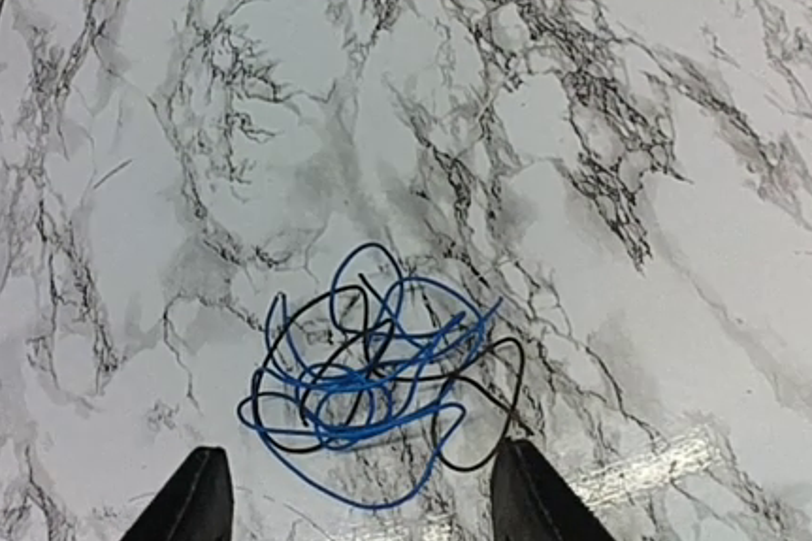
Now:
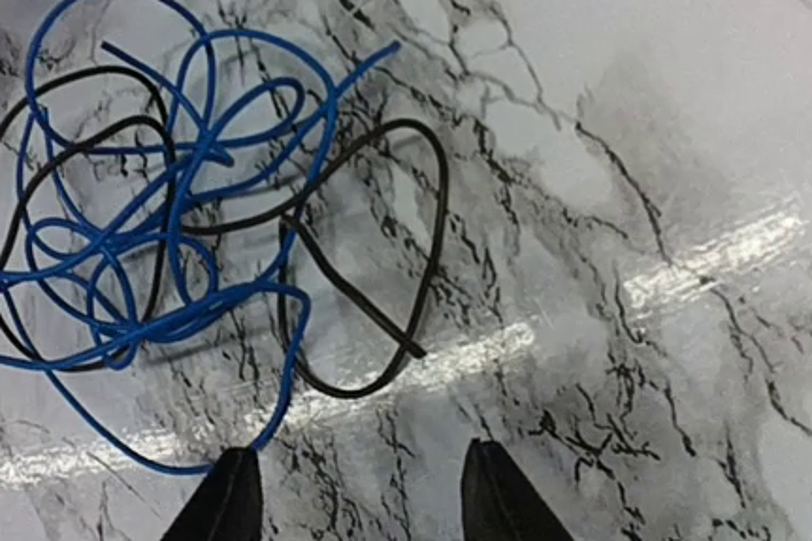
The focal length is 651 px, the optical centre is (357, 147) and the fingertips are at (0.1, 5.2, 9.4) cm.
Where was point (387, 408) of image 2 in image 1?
[484, 477]
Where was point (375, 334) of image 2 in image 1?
[481, 440]
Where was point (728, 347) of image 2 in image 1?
[651, 455]
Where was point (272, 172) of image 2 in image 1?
[428, 354]
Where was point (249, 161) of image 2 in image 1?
[416, 347]
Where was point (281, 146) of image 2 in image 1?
[435, 341]
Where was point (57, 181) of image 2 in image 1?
[289, 341]
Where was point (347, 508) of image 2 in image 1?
[458, 530]
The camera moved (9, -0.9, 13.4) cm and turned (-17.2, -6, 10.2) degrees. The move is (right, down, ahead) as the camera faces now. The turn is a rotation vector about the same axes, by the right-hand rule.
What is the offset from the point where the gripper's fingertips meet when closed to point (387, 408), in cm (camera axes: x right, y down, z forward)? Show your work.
Same point in image 1: (484, 477)
Lens distortion: too large to triangulate
Estimated depth ≈ 13.1 cm
Right of the camera ≈ 0.6 cm
Down from the camera ≈ 5.5 cm
Offset = (right, down, depth) - fingertips = (0.6, 5.5, 13.1) - (0.1, 5.2, 9.4) = (0.5, 0.3, 3.7) cm
Is that point where the fingertips would close? no
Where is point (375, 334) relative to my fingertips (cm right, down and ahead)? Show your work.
Same point in image 1: (481, 440)
Lens distortion: too large to triangulate
Estimated depth ≈ 13.6 cm
Right of the camera = (x - centre x) × depth / focal length = (375 - 357) × 13.6 / 651 = 0.4 cm
Down from the camera = (y - centre y) × depth / focal length = (334 - 147) × 13.6 / 651 = 3.9 cm
Offset = (right, down, depth) - fingertips = (0.4, 3.9, 13.6) - (0.1, 5.2, 9.4) = (0.3, -1.3, 4.2) cm
Is that point where the fingertips would close? no
